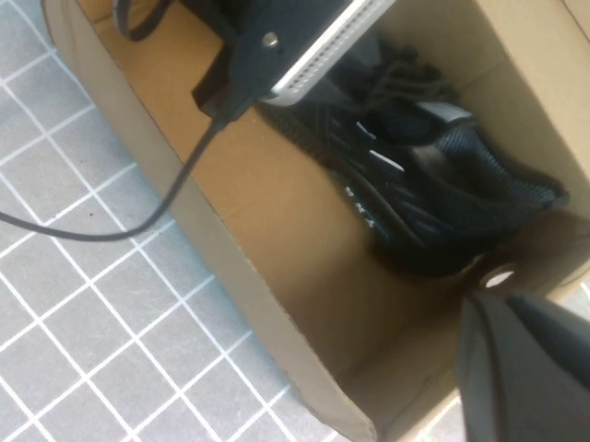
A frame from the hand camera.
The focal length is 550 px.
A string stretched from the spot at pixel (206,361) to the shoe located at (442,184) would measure 202 millimetres.
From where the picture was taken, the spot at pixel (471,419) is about 109 millimetres away.
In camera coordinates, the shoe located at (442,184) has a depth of 369 millimetres.
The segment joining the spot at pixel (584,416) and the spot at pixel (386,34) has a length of 363 millimetres.
